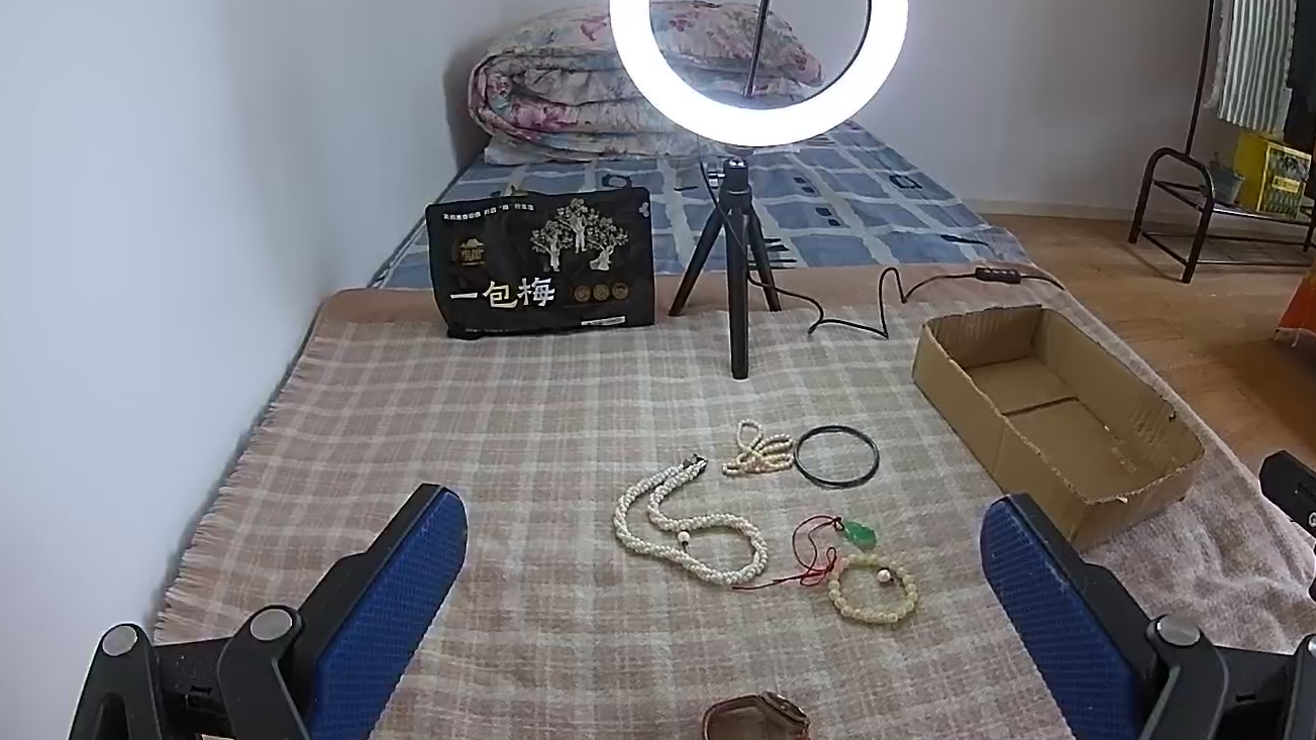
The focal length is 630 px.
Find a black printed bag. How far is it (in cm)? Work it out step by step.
Position in the image: (544, 277)
Edge pixels: (536, 191), (545, 333)
Span in pixels = sqrt((545 - 536)^2 + (333 - 191)^2) = 142 px
Real span: about 14.9 cm
Depth = focal length * real span / span in pixels = 630 * 14.9 / 142 = 66.1 cm
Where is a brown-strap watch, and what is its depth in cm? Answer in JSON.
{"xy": [756, 728], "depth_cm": 29.4}
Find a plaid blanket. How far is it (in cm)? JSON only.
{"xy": [534, 448], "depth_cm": 49.4}
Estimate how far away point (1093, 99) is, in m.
1.836
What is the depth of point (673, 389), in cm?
57.5
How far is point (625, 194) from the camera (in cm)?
61.6
